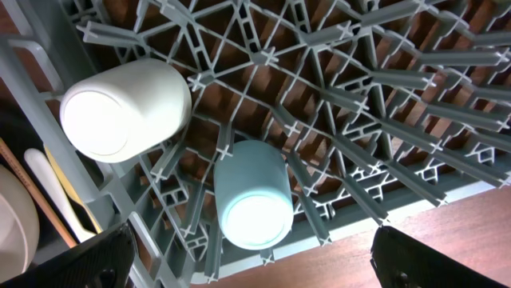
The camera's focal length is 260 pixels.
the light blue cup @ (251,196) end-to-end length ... 100 mm
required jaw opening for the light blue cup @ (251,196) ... 62 mm
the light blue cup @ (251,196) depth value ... 196 mm
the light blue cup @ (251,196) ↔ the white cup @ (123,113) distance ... 106 mm
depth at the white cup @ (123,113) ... 167 mm
